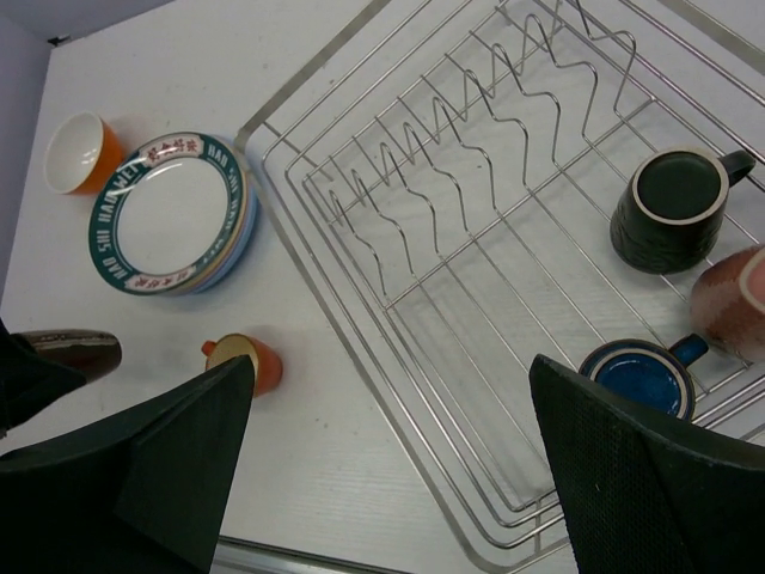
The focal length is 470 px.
[INFO] fingers to the blurred brownish mug located at (734, 298) forward along the gripper's axis (m): 0.07
[INFO] left or right from the fingertips to the black mug located at (668, 203): right
[INFO] the blue mug located at (640, 373) fingertip range (m): 0.18
[INFO] fingertip approach offset of the black mug located at (668, 203) (m): 0.13
[INFO] L/R of the blurred brownish mug located at (734, 298) w.r.t. gripper: right
[INFO] remaining stroke from the jaw tips to the dish rack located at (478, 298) (m): 0.18
